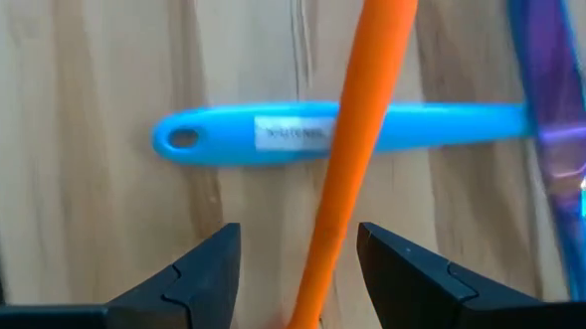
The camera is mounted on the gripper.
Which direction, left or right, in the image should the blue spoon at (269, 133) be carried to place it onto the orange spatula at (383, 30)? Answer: Right.
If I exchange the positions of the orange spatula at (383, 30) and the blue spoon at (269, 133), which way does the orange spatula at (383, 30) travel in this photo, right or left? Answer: Left.
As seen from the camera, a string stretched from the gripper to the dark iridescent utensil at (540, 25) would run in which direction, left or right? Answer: Right.
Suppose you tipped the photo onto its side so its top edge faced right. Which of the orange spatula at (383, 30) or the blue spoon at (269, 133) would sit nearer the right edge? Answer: The orange spatula.
